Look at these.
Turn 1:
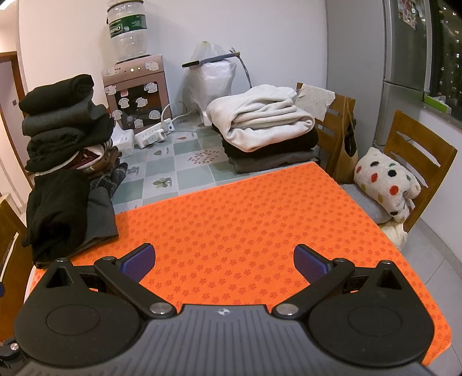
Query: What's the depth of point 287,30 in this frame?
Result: roughly 99.3 centimeters
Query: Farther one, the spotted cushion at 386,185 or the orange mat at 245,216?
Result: the spotted cushion
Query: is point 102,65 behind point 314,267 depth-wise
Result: yes
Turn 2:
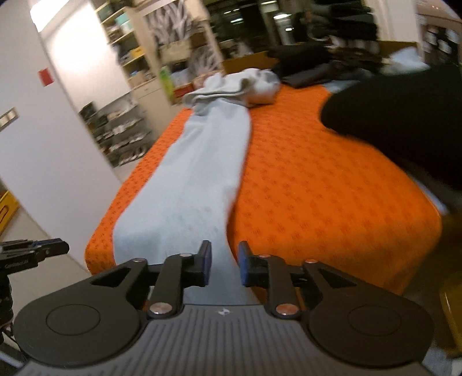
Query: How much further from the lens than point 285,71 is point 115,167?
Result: roughly 233.8 centimeters
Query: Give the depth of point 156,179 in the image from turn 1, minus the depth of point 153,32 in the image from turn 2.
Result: -154.4 centimeters
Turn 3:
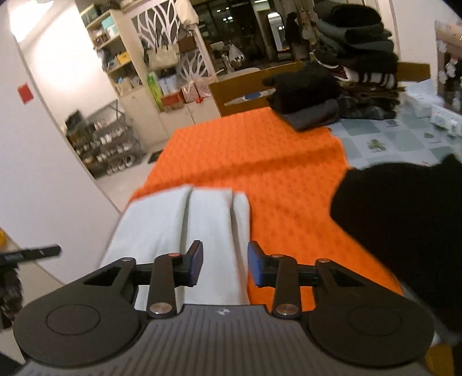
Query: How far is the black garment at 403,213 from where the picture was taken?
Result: roughly 22.4 centimeters
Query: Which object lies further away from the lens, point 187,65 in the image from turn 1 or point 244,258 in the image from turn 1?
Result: point 187,65 in the image from turn 1
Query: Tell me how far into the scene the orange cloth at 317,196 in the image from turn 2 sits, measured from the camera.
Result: roughly 27.9 centimeters
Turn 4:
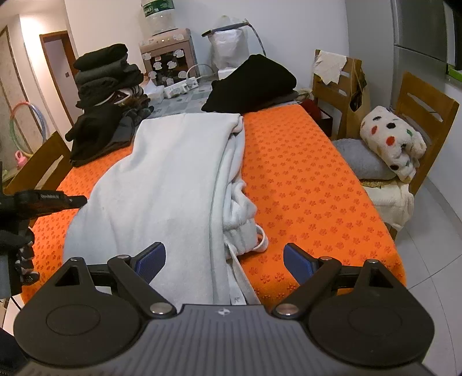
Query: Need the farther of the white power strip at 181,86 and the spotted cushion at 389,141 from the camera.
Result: the white power strip
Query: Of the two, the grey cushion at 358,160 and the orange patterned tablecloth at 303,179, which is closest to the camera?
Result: the orange patterned tablecloth
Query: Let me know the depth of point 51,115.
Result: roughly 204.4 centimeters
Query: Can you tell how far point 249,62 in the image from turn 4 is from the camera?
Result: roughly 63.8 centimeters
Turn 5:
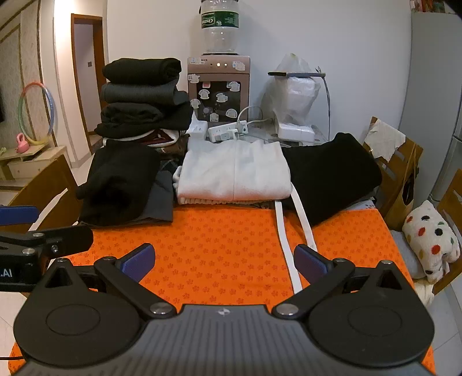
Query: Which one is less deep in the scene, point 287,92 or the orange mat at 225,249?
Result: the orange mat at 225,249
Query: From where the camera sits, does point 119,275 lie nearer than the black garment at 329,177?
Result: yes
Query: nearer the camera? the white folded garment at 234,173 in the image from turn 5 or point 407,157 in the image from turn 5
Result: the white folded garment at 234,173 in the image from turn 5
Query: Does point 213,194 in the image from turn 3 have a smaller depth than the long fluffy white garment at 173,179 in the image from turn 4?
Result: no
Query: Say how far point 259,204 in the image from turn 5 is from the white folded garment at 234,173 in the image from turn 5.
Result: roughly 10.2 centimeters
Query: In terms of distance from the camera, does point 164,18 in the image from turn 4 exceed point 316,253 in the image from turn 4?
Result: yes
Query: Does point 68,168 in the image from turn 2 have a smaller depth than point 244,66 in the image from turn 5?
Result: no
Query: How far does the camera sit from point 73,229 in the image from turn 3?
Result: roughly 129.4 centimeters
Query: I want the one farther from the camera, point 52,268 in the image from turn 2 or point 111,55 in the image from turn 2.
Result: point 111,55 in the image from turn 2
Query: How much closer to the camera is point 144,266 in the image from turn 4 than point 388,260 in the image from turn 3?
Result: 13.6 centimeters
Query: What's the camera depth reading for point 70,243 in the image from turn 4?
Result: roughly 26.9 centimeters
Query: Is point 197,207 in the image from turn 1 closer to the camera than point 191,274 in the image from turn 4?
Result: no
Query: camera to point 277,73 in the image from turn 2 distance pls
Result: roughly 68.6 centimeters
